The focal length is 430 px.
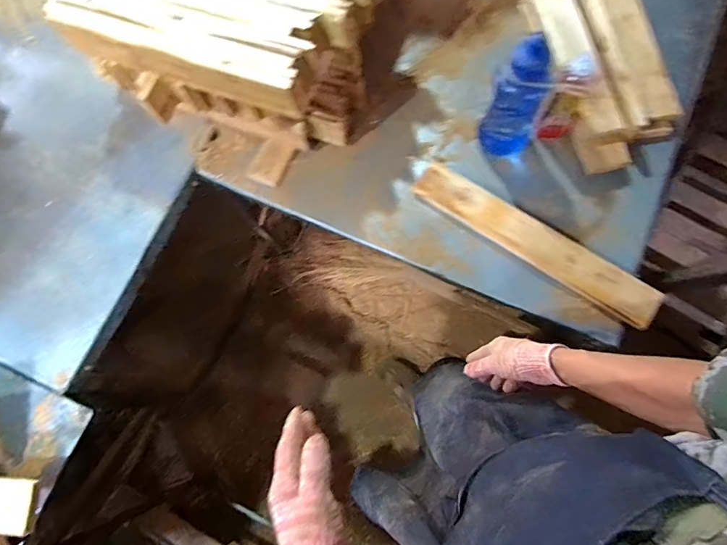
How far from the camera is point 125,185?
0.933 m

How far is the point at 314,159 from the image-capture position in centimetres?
93.7

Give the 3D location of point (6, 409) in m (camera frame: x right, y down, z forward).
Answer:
(-0.672, 0.260, 0.810)

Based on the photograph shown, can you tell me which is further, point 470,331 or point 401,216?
point 470,331

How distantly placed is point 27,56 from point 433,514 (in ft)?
4.537

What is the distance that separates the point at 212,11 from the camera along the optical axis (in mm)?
750

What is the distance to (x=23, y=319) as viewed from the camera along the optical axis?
0.856 meters

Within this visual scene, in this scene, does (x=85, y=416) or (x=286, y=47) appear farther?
(x=85, y=416)

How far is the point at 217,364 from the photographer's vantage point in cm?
144.0

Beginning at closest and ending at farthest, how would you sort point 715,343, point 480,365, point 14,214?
point 480,365
point 14,214
point 715,343

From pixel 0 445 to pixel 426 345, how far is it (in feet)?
3.570

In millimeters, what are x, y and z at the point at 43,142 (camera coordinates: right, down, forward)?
(-727, -296, 988)

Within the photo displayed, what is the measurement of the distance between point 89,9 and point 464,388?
0.945 m

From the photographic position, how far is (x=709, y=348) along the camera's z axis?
1.175 meters

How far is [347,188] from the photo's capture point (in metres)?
0.924

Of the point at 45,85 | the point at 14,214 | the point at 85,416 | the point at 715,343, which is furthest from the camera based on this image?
the point at 715,343

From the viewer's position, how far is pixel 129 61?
80.0 centimetres

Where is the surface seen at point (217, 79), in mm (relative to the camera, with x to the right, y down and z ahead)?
(-247, -327, 733)

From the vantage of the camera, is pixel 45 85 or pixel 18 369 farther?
pixel 45 85

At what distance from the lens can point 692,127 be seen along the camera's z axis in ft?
4.669

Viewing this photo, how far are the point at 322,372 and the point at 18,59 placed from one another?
47.46 inches

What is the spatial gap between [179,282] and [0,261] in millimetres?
527

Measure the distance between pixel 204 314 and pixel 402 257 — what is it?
858 mm
